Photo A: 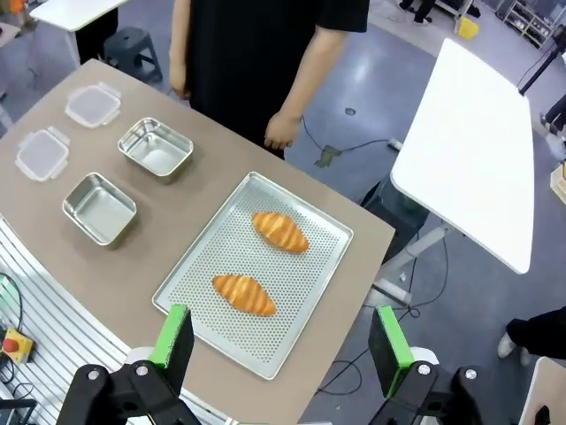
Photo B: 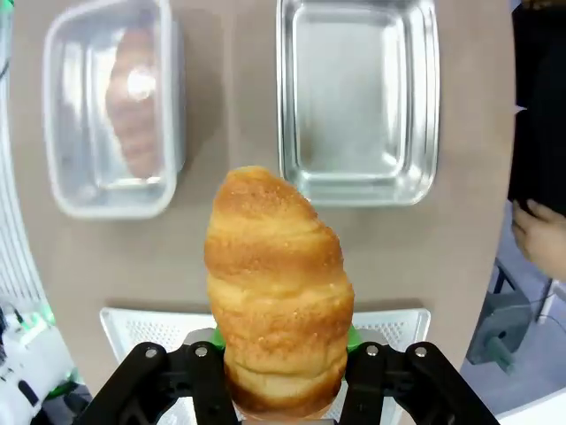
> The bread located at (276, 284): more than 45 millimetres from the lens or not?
yes
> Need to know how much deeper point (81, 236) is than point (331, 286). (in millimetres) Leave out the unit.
232
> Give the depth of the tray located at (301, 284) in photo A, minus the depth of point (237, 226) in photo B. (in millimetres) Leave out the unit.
619
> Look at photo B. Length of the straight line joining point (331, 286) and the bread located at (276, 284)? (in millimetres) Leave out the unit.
18
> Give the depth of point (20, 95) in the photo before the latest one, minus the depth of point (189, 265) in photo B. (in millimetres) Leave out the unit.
1551
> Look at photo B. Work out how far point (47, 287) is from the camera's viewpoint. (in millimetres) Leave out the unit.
357
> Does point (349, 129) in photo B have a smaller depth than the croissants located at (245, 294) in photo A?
yes
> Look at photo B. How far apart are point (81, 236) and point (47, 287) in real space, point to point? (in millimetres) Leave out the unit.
122
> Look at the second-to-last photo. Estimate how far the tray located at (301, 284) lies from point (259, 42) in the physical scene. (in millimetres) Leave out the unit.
588
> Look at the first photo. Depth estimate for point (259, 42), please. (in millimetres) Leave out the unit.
705
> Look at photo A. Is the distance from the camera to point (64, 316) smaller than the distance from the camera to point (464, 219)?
yes
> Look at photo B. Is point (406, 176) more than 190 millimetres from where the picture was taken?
yes
